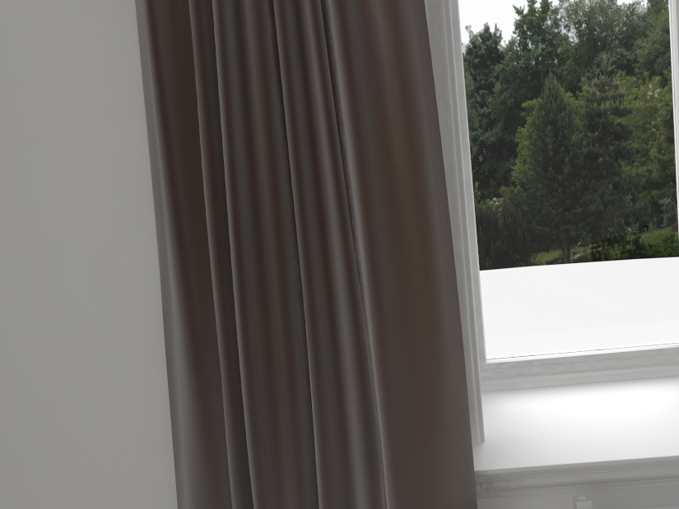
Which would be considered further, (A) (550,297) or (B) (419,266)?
(A) (550,297)

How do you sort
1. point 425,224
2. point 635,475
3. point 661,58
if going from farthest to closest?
point 661,58 → point 635,475 → point 425,224

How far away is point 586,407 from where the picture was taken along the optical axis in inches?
59.7

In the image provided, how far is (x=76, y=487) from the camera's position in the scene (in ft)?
4.55

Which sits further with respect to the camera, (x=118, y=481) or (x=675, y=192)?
(x=675, y=192)

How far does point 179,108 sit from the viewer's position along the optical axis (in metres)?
1.18

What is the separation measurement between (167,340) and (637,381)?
1038 millimetres

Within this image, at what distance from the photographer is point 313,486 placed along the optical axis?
1.26m

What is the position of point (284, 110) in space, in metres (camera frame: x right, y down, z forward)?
(-0.09, -0.24, 1.19)

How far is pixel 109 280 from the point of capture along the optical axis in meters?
1.33

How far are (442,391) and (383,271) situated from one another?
221mm

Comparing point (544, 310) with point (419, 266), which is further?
point (544, 310)

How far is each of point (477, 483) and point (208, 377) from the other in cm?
52

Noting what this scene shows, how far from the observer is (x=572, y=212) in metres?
1.65

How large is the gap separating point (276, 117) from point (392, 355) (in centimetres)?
43

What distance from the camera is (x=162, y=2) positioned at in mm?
1159

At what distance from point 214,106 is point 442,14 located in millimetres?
435

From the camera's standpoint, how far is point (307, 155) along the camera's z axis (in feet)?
3.85

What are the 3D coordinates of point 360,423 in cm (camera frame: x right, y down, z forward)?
(3, 28, 120)

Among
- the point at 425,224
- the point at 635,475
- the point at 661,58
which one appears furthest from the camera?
the point at 661,58

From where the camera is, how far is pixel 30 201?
1.32 meters

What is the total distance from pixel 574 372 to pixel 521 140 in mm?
539

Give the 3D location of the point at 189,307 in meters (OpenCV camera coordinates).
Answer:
(-0.25, 0.09, 1.21)
